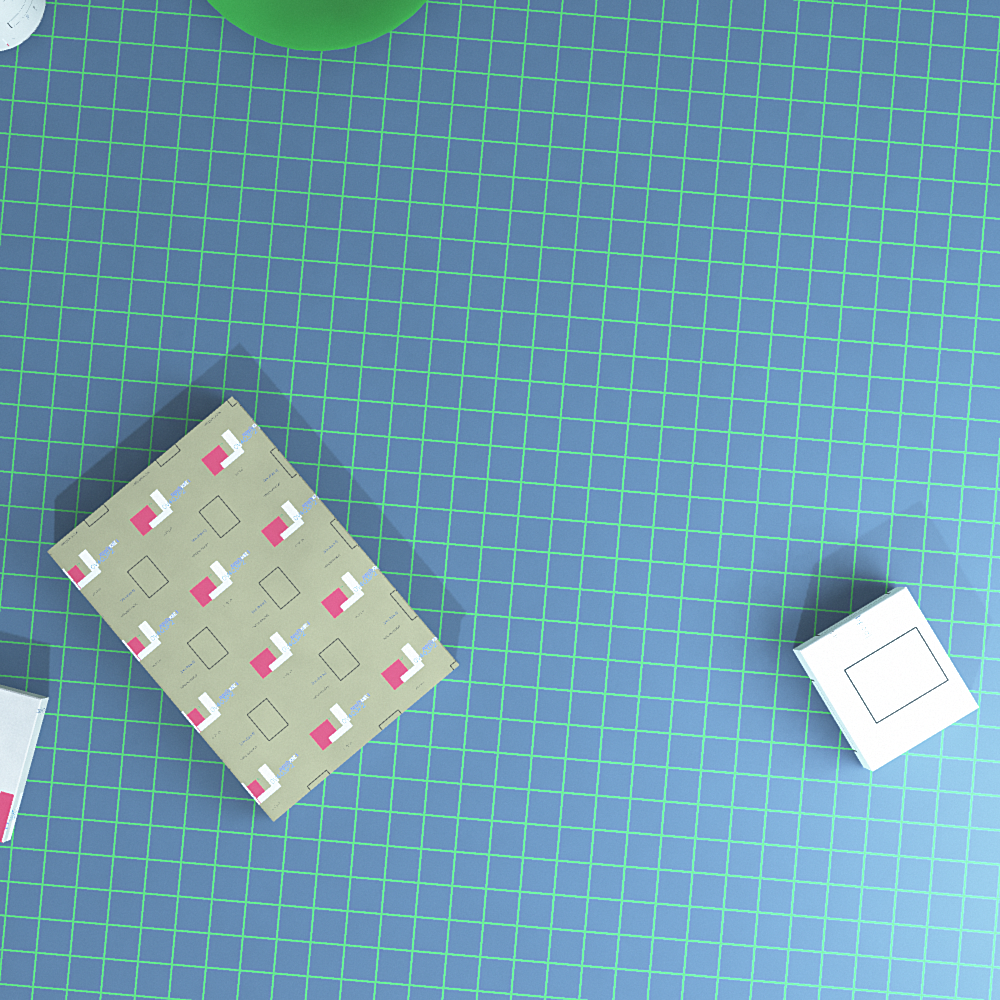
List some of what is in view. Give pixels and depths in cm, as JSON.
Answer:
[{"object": "book", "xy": [253, 608], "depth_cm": 169.3}]

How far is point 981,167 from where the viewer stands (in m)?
1.728

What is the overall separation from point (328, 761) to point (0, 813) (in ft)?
0.628

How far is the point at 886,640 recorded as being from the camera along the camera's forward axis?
1.676m

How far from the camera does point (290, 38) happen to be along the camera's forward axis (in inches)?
67.45

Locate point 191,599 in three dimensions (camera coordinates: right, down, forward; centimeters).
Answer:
(-17.9, 5.8, 169.3)

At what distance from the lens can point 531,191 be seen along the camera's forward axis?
1.727 metres

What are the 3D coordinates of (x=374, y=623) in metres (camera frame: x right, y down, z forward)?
(-0.073, 0.072, 1.692)

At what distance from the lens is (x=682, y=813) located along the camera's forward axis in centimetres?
171.4

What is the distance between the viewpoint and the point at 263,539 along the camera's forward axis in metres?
1.694

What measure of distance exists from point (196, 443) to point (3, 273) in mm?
157

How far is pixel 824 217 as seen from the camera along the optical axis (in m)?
1.727

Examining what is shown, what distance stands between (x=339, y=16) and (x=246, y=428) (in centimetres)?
25.0

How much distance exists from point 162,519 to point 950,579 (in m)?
0.463

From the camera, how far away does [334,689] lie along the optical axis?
5.548 ft
